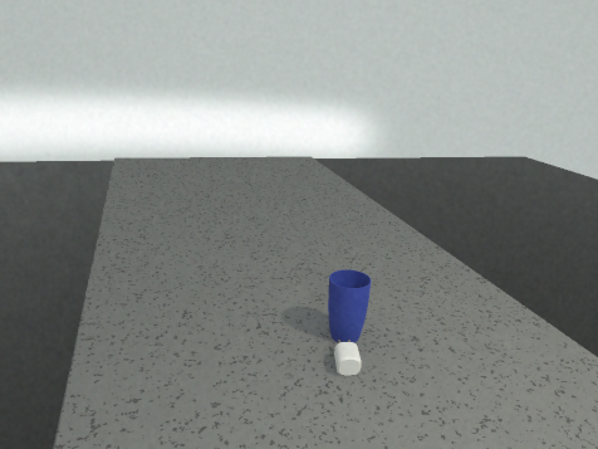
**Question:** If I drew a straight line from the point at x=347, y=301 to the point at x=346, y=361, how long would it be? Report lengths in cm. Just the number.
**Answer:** 7.5

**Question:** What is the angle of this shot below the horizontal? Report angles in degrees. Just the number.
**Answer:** 20

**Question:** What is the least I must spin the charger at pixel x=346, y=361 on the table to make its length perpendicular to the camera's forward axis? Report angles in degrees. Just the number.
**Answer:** 88

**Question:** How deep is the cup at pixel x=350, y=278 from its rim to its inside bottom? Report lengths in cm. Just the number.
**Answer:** 8.3

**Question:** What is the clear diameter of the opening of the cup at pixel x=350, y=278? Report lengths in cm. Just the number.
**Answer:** 5.1

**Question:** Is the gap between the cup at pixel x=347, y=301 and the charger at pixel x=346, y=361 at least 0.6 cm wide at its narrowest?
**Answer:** Yes

